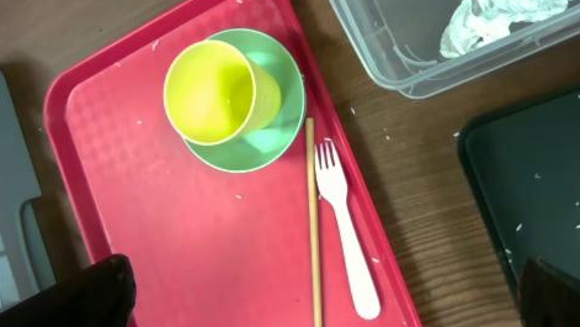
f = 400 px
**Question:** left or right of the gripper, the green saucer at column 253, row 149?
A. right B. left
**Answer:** B

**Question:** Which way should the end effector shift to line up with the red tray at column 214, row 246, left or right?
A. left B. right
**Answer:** A

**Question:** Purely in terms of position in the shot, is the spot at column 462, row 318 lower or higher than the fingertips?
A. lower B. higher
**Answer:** A

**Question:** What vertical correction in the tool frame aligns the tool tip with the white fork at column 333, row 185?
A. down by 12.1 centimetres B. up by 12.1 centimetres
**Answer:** A

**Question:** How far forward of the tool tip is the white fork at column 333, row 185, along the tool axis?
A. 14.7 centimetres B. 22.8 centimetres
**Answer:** B

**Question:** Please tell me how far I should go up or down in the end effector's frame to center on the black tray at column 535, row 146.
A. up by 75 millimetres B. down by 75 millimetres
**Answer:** B

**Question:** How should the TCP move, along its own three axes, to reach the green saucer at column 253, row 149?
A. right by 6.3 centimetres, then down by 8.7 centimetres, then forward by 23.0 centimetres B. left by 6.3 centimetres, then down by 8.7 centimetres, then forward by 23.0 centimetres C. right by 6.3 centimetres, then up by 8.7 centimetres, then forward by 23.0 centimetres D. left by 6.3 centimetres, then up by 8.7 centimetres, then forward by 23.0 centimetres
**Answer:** B

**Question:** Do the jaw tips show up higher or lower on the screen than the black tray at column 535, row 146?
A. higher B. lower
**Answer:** B

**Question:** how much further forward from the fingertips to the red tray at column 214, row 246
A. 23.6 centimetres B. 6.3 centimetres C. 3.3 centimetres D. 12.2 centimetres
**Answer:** A

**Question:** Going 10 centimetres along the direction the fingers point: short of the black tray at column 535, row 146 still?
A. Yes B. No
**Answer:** A

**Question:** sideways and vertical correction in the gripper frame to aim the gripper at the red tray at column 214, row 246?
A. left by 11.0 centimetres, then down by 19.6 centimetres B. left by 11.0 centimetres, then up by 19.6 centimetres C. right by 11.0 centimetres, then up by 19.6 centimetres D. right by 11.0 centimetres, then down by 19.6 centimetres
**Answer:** A

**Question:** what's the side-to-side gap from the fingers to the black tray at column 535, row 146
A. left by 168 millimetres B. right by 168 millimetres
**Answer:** B

